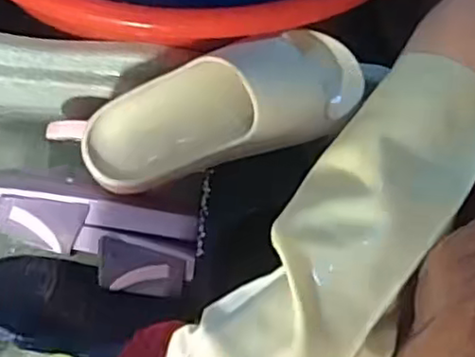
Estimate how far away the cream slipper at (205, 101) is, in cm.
58.7
